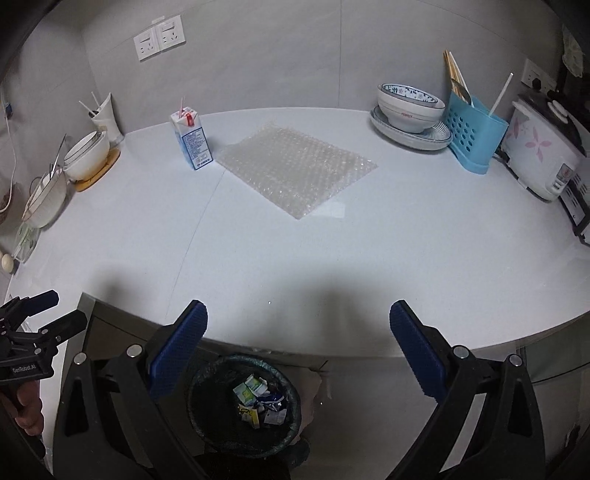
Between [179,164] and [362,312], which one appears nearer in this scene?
[362,312]

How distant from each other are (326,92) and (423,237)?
0.429 metres

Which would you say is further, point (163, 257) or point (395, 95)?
point (395, 95)

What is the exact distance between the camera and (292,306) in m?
0.233

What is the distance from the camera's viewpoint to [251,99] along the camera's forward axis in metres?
0.508

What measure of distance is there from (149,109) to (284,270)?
2.273 ft

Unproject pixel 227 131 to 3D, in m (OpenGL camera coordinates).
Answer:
(-0.168, 0.252, -0.464)

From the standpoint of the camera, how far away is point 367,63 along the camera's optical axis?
0.393 metres

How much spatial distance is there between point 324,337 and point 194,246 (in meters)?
0.202

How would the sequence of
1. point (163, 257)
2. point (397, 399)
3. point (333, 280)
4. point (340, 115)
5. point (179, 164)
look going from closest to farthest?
point (333, 280) < point (163, 257) < point (179, 164) < point (340, 115) < point (397, 399)

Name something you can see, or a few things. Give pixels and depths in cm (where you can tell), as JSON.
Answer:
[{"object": "plate", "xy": [407, 136], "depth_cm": 36.4}, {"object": "blue utensil holder", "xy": [474, 135], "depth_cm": 31.5}, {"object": "rice cooker", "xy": [542, 148]}]

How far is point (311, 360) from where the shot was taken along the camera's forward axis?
21.1cm

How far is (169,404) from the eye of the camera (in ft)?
1.555

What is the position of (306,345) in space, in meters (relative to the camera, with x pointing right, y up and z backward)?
(0.006, -0.104, -0.209)

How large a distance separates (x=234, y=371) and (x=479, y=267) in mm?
638

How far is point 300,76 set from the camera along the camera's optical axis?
1.464ft

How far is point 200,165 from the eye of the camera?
1.254 ft

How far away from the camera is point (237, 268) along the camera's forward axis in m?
0.262
